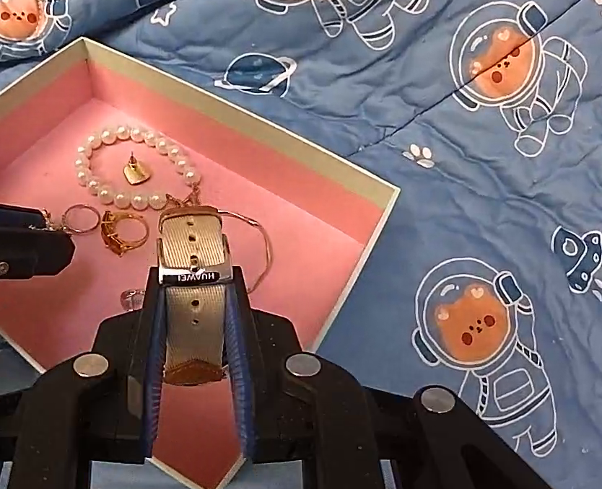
Compare pixel (307, 291) with pixel (105, 18): which one is closer to the camera?
Answer: The nearer one is pixel (307, 291).
what is distance of pixel (268, 324) to the camera
[centimeters]
Answer: That's 10 centimeters.
distance from pixel (307, 291) to pixel (421, 21) in centimeters?
Answer: They're about 17 centimeters apart.
Is pixel (63, 140) more than 17 centimeters from where the picture was taken?
Answer: Yes.
Pixel (421, 21) — depth in centimeters?
Answer: I'd estimate 24 centimeters.
quick q: pixel (284, 466) farther from cam than pixel (276, 214)?
Answer: No.
What is the distance between pixel (276, 214) and pixel (63, 140), measured point to point in centimeters?
Answer: approx 13 centimeters
